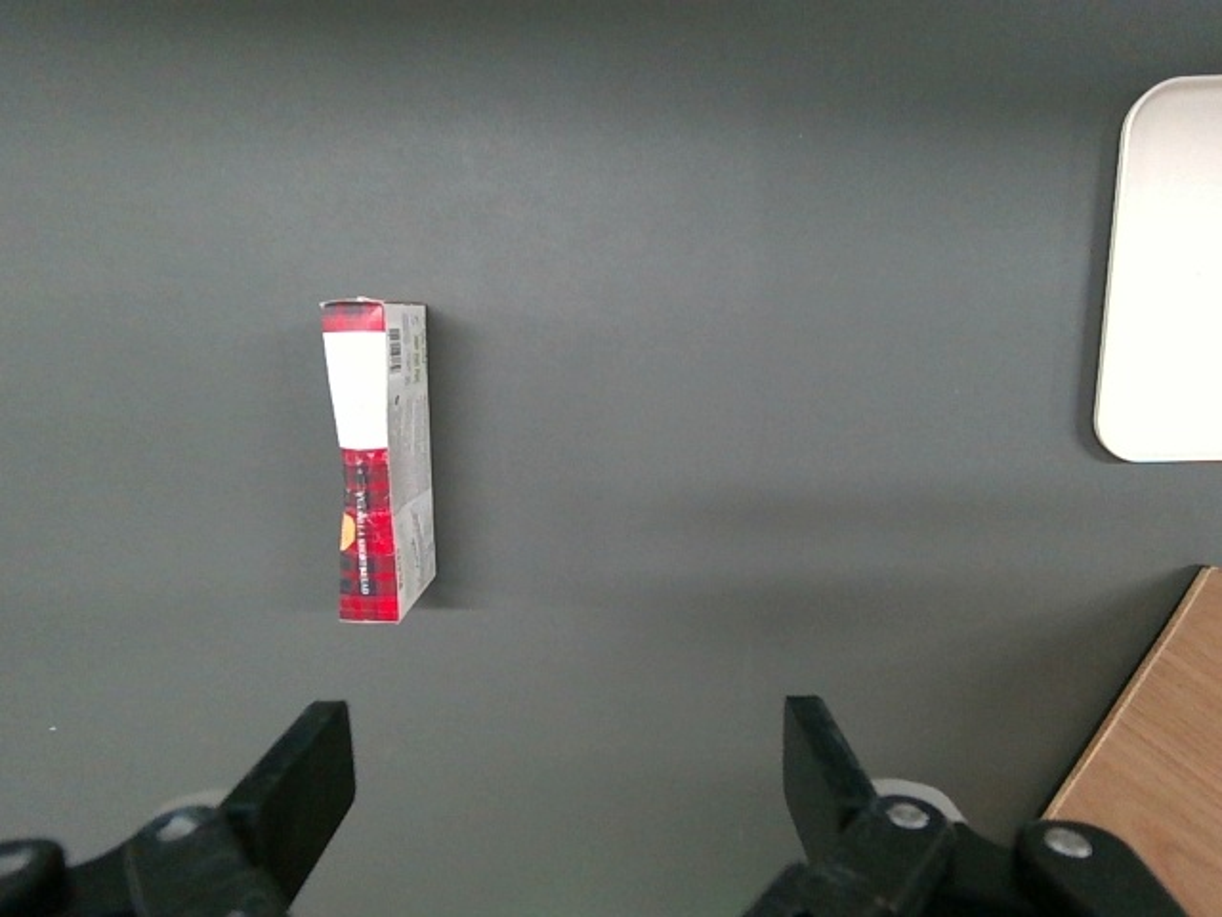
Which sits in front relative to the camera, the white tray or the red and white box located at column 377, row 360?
The red and white box.

